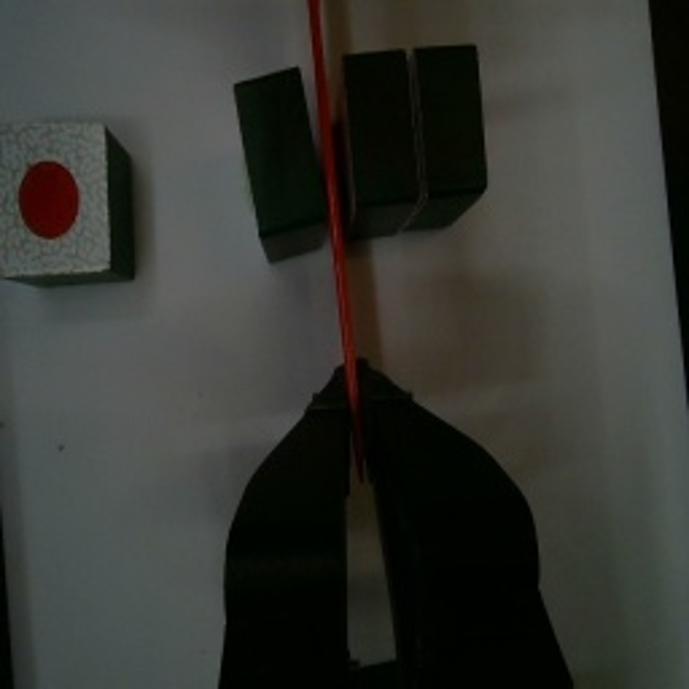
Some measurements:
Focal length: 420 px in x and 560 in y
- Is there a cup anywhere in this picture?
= No, there isn't.
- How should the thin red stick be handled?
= Grip it gently so it doesn't snap or slip.
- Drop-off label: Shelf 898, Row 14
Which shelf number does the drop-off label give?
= The label gives shelf 898.
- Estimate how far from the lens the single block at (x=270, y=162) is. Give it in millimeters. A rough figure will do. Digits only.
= 117
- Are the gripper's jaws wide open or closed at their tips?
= The jaws are closed together at their tips.
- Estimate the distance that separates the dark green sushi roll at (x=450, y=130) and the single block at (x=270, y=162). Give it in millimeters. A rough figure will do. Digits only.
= 52
